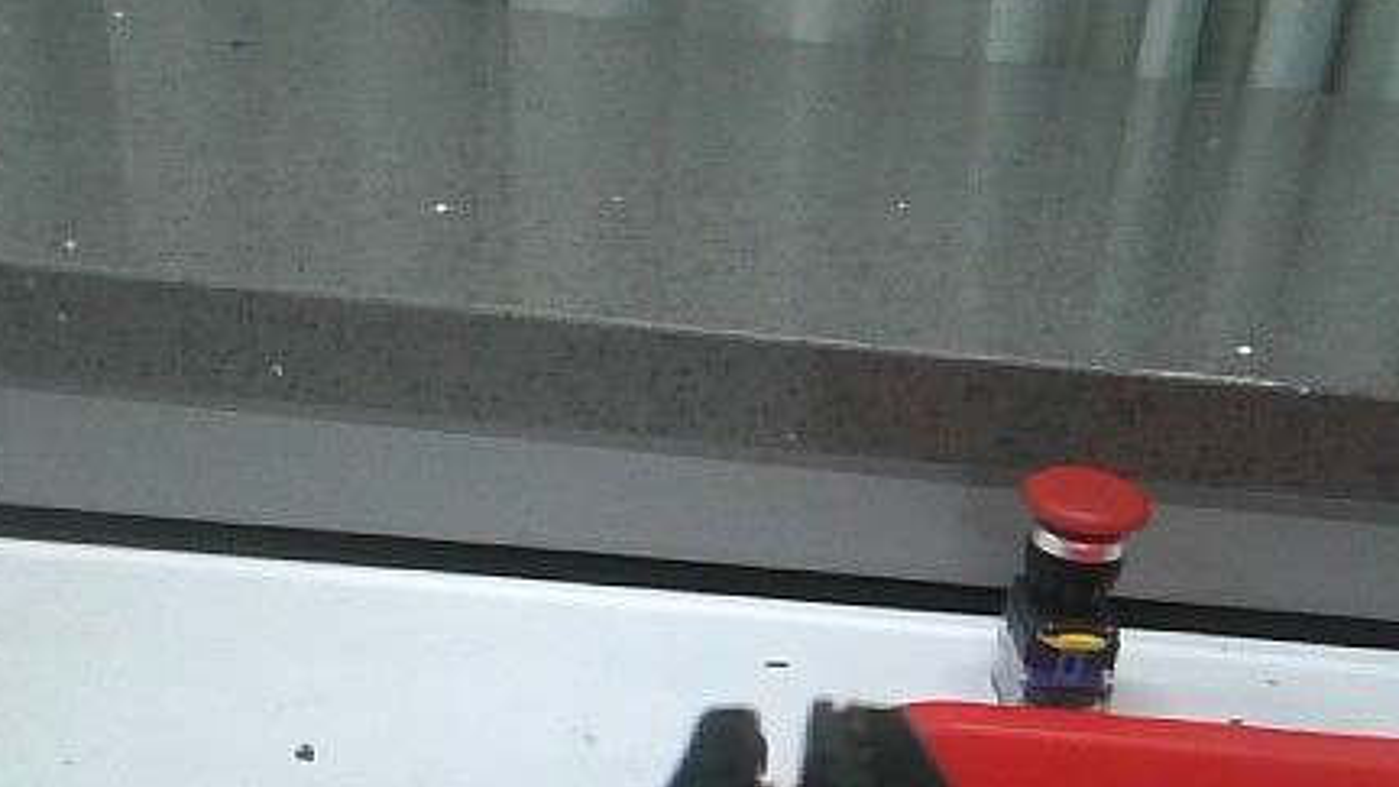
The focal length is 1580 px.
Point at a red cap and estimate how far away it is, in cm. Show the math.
Position in the image: (1076, 500)
Edge pixels: (1028, 503), (1151, 503)
Apparent span = 1151 - 1028 = 123 px
True span ~ 3.8 cm
Depth = focal length * true span / apparent span = 1580 * 3.8 / 123 = 48.8 cm
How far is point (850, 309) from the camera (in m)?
0.552
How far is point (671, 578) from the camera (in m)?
0.564
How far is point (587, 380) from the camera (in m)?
0.525
